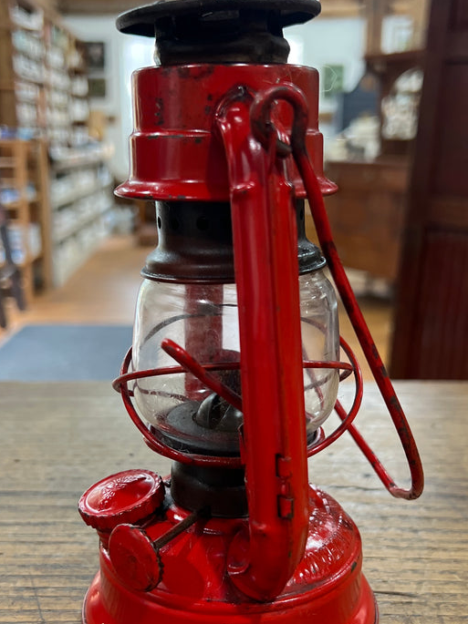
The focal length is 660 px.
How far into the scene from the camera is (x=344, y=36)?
22.9 feet

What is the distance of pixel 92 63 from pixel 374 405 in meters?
7.06

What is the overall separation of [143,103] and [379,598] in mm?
392

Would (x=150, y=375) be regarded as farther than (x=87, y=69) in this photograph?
No

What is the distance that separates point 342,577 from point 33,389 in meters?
0.62

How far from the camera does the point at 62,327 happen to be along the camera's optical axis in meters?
3.29

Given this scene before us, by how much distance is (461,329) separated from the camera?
174 cm

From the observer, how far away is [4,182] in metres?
3.76

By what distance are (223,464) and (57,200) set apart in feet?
14.4

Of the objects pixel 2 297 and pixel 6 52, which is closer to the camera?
pixel 2 297

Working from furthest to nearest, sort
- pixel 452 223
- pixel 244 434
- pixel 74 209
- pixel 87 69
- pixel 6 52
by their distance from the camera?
1. pixel 87 69
2. pixel 74 209
3. pixel 6 52
4. pixel 452 223
5. pixel 244 434

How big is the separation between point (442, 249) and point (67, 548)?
55.3 inches

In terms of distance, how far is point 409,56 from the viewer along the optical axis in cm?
298

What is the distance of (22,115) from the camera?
4335 millimetres

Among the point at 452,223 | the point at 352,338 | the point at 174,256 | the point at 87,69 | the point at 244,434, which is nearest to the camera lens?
the point at 244,434

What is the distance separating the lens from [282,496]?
13.7 inches

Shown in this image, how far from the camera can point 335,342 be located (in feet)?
1.66

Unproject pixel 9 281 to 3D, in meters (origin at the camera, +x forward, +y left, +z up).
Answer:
(3.70, 1.24, 0.17)

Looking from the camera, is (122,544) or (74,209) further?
(74,209)

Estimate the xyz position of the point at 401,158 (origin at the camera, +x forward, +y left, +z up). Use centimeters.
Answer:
(314, -78, 71)

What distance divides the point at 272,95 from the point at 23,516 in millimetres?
453

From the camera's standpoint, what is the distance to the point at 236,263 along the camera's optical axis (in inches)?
13.4

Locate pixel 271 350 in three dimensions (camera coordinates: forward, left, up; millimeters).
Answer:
(340, -19, -20)
